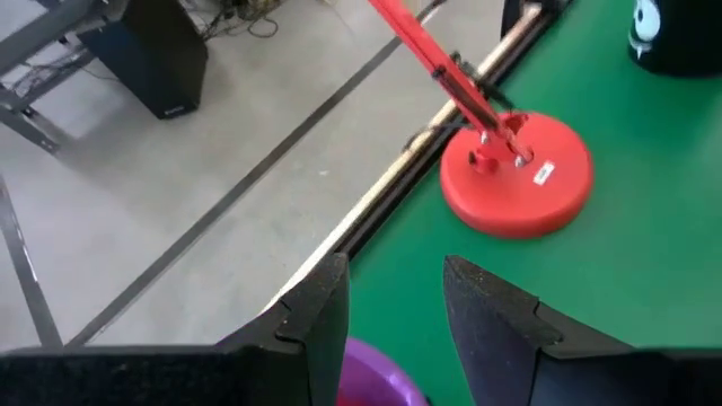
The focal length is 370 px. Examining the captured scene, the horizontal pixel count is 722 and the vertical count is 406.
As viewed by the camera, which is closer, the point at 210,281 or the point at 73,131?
the point at 210,281

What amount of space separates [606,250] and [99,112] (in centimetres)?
288.5

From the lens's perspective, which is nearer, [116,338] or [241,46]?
[116,338]

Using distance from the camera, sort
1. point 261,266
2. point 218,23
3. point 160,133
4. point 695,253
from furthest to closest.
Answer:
point 218,23 → point 160,133 → point 261,266 → point 695,253

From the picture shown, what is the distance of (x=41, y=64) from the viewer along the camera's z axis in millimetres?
2190

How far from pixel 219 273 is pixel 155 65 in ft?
3.800

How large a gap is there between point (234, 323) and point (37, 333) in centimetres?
94.9

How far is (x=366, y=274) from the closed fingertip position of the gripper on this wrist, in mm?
270

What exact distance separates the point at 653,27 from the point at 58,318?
2.096m

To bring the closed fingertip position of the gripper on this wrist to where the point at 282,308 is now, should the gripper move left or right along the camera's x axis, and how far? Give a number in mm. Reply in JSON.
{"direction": "left", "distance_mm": 26}

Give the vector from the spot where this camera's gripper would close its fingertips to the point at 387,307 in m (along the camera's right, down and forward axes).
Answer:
(0.012, 0.078, 0.241)

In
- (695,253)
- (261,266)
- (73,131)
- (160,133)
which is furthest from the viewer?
(73,131)

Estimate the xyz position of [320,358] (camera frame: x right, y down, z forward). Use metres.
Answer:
(-0.008, 0.028, 0.067)

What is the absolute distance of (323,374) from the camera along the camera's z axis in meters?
0.070

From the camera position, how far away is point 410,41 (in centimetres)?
31.3

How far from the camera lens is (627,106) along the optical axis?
0.399m

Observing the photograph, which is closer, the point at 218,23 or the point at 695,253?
the point at 695,253

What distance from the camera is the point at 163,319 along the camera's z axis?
1393mm

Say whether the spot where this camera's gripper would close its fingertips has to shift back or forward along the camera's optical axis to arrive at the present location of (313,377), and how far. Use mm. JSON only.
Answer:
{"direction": "back", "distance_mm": 48}

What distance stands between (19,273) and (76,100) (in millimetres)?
1337

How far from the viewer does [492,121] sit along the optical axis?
31.4cm

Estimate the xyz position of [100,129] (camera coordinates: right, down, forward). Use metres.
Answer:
(-1.640, -0.482, 2.253)

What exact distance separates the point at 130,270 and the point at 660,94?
6.022ft

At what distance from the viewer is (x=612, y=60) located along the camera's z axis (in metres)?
0.439

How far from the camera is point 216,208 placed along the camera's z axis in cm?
164.2

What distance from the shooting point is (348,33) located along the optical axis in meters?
2.103

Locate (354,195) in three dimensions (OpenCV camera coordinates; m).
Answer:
(-0.038, -0.043, 1.462)
